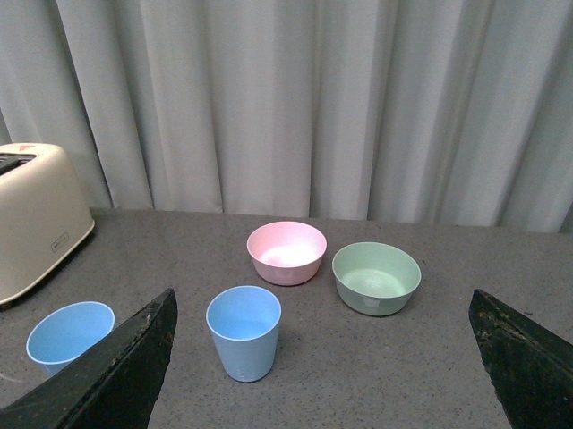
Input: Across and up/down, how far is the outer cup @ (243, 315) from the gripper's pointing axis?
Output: Move 5.8 cm to the left and 23.1 cm down.
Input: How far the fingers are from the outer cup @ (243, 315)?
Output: It's 32.6 cm.
